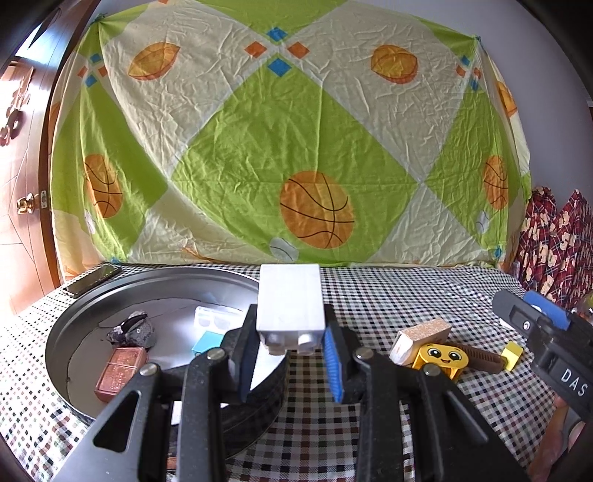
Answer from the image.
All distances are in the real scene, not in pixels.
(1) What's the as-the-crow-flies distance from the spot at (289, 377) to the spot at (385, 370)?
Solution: 0.168 m
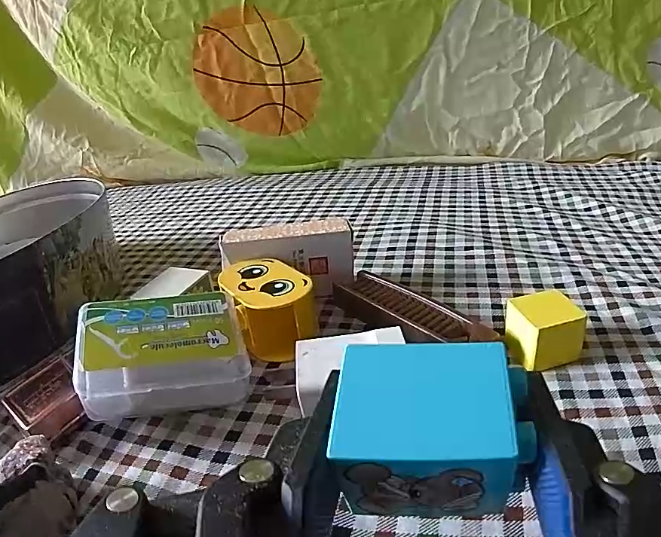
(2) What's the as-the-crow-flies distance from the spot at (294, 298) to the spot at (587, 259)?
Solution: 0.200 m
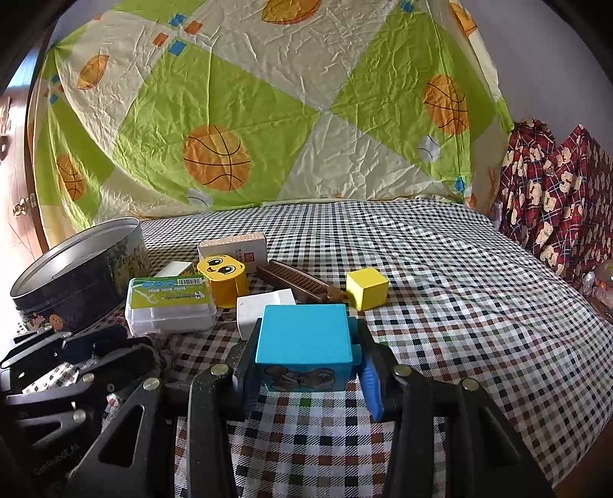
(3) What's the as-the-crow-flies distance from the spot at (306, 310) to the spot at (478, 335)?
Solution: 0.158 m
